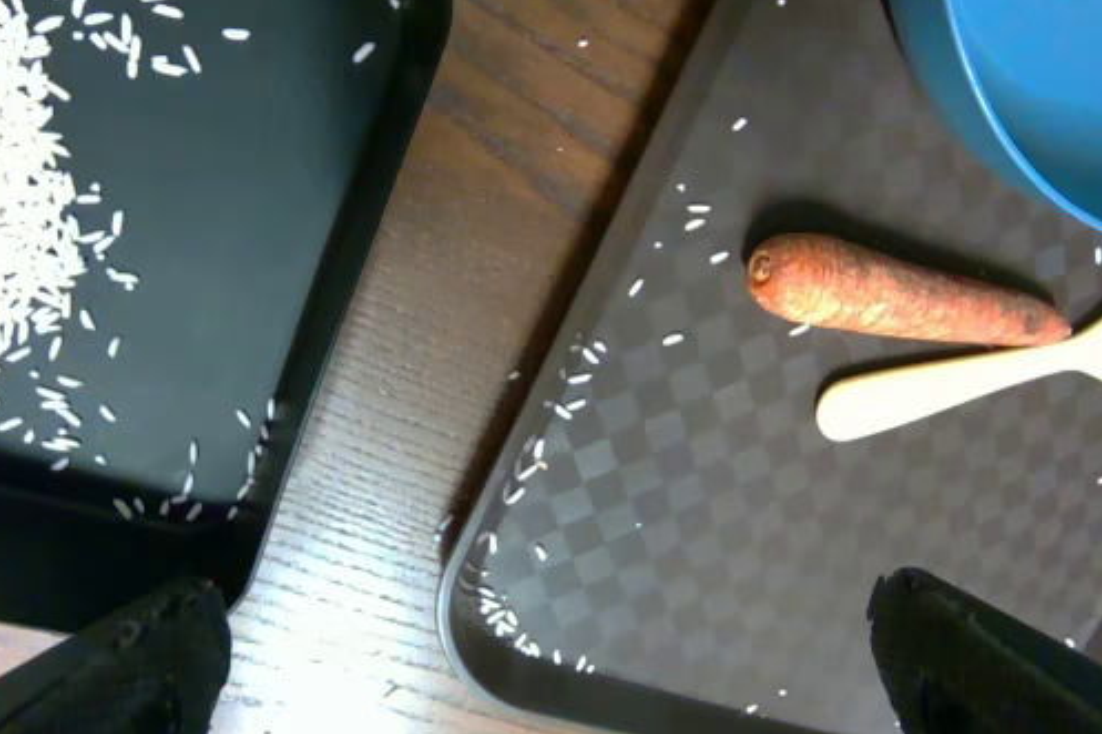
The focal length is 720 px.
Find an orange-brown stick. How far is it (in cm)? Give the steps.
Position in the image: (828, 284)
Opposite edges: (902, 336), (914, 267)
Apparent size = sqrt((914 - 902)^2 + (336 - 267)^2) = 70 px
Real size ≈ 2.1 cm
Distance from the camera = focal length * real size / apparent size = 720 * 2.1 / 70 = 21.6 cm
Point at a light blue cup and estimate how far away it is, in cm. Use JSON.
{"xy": [1078, 52], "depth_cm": 22.8}
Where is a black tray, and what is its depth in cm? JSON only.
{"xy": [723, 524], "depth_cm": 25.2}
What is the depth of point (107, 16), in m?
0.172
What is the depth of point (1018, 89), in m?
0.226
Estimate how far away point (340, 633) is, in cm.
23.5
